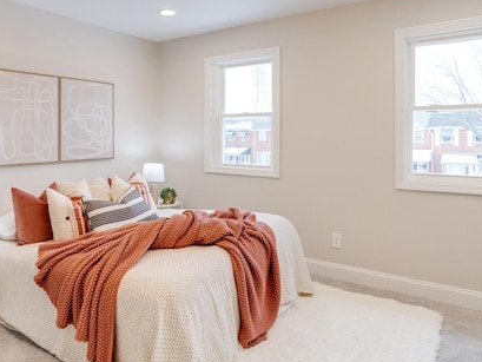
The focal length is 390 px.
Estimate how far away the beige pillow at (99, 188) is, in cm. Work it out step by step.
Edge pixels: (89, 189), (110, 189)
Physical span ≈ 17.3 cm
Apparent span = 110 − 89 = 21 px
Depth = focal length × physical span / apparent span = 390 × 17.3 / 21 = 321.3 cm
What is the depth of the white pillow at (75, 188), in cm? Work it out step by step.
Edge pixels: (57, 191), (89, 188)
Physical span ≈ 25.1 cm
Apparent span = √((89 − 57)² + (191 − 188)²) = 32 px
Depth = focal length × physical span / apparent span = 390 × 25.1 / 32 = 305.9 cm
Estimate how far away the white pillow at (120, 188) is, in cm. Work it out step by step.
Edge pixels: (114, 174), (114, 201)
Physical span ≈ 21.8 cm
Apparent span = 201 − 174 = 27 px
Depth = focal length × physical span / apparent span = 390 × 21.8 / 27 = 314.9 cm
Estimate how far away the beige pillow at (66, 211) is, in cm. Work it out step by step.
Edge pixels: (49, 187), (57, 241)
Physical span ≈ 38.5 cm
Apparent span = √((57 − 49)² + (241 − 187)²) = 55 px
Depth = focal length × physical span / apparent span = 390 × 38.5 / 55 = 273.0 cm
